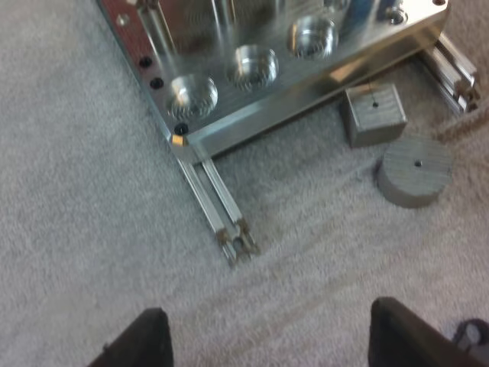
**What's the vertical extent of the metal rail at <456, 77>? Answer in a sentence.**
The metal rail at <456, 77> rises 2.4 cm from the table.

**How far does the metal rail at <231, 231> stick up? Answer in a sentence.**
The metal rail at <231, 231> rises 2.3 cm from the table.

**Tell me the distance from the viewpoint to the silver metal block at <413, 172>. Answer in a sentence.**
The silver metal block at <413, 172> lies at roughly 34.5 cm from the camera.

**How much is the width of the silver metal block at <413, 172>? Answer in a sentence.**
The real width of the silver metal block at <413, 172> is roughly 4.9 cm.

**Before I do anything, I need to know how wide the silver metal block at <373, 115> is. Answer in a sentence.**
From the image, the width of the silver metal block at <373, 115> is estimated at 4.6 cm.

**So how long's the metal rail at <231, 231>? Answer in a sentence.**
The longest measurement of the metal rail at <231, 231> is around 8.3 cm.

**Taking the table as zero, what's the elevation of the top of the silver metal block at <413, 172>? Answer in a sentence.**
Measured up from the table, the highest point of the silver metal block at <413, 172> is at 2.8 cm.

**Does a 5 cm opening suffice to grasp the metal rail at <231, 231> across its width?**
yes

